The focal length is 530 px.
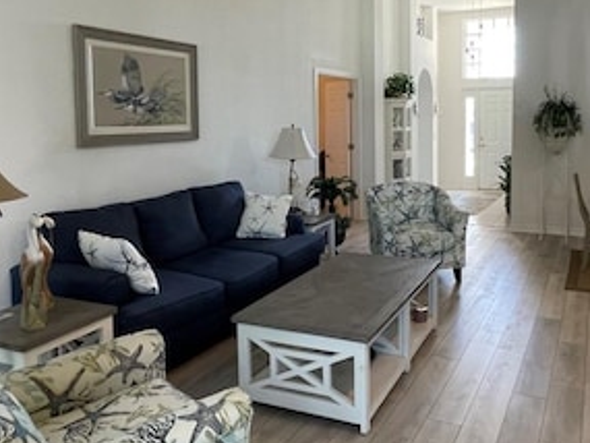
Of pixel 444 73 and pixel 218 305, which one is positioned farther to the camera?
pixel 444 73

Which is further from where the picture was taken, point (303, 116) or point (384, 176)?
point (384, 176)

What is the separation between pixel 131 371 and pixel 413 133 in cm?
706

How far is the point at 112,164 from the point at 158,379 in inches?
77.0

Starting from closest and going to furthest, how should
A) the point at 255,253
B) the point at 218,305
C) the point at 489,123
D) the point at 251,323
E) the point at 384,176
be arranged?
the point at 251,323, the point at 218,305, the point at 255,253, the point at 384,176, the point at 489,123

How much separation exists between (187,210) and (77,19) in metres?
1.43

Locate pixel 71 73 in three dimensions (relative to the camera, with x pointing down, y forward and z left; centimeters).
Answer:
(-93, 337, 133)

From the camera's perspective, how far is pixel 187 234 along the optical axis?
3.90 metres

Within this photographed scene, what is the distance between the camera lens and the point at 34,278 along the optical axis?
2375 mm

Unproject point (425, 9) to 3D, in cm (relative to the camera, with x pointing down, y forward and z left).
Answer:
(-377, 882, -233)

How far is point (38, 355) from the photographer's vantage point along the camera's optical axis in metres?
2.33

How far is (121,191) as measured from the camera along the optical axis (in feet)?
12.5

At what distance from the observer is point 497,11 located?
359 inches

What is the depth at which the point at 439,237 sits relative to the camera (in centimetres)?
422

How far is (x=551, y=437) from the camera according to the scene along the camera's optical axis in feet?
7.76

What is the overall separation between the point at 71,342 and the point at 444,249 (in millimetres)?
2740

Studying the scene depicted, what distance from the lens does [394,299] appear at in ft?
9.07

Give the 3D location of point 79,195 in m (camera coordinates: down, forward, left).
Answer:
(-0.19, 3.54, 1.30)

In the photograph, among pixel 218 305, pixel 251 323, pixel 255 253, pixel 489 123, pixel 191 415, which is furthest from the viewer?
pixel 489 123

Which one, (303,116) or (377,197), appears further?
(303,116)

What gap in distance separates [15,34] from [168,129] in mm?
1240

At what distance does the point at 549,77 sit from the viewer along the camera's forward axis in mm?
5748

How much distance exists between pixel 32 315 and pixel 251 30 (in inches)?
132
